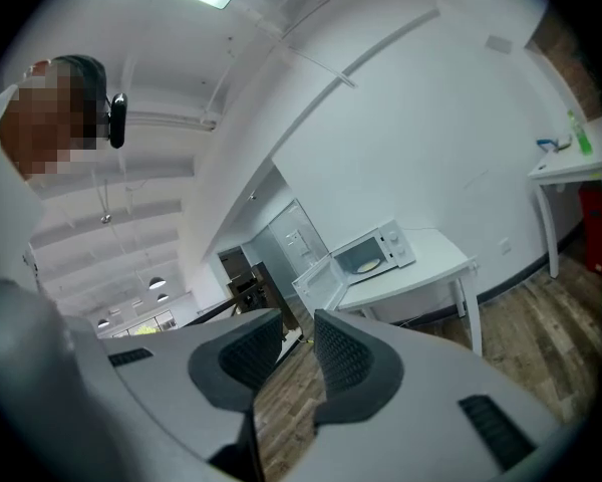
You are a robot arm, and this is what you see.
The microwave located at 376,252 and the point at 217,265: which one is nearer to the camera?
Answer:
the microwave located at 376,252
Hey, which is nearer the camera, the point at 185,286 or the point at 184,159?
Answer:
the point at 184,159
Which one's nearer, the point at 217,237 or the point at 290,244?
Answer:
the point at 217,237
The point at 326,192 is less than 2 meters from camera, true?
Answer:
yes
